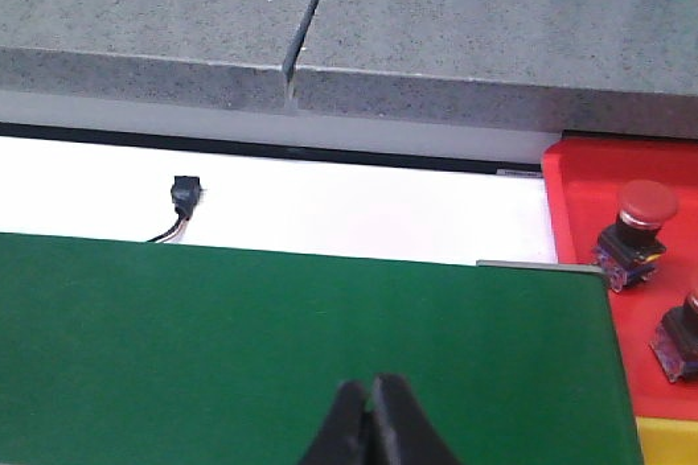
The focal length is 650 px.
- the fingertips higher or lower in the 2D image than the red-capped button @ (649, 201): lower
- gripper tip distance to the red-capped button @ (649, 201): 35.9 centimeters
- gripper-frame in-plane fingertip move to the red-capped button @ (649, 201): right by 17.7 centimeters, then down by 4.6 centimeters
